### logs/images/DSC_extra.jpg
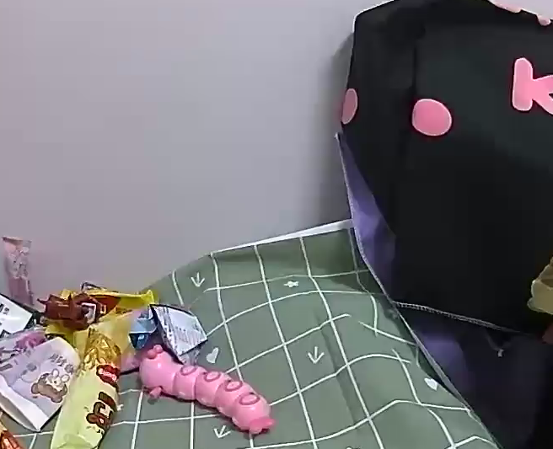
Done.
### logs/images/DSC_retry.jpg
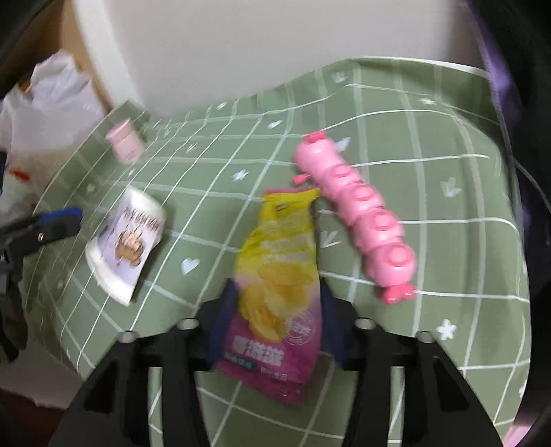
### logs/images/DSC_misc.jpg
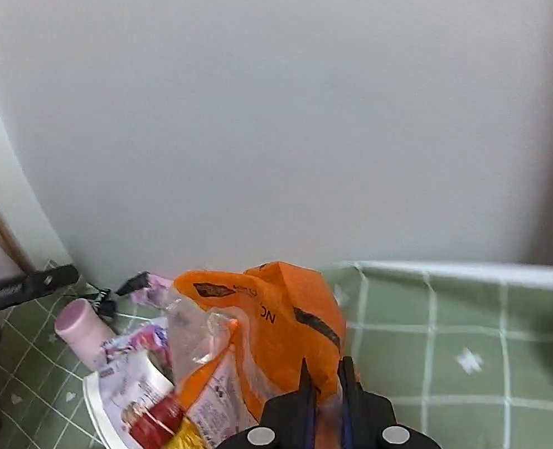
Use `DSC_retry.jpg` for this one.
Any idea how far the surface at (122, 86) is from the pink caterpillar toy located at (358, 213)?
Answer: 47.4cm
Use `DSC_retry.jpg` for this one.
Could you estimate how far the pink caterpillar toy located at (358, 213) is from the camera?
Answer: 13.1cm
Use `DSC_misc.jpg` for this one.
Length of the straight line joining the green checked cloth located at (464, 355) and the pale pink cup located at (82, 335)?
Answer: 33.6cm
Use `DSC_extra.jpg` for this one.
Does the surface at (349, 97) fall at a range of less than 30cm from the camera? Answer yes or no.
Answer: no
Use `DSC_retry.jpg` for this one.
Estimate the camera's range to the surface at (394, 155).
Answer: 14.4cm
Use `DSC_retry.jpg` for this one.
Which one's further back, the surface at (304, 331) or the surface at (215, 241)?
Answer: the surface at (215, 241)
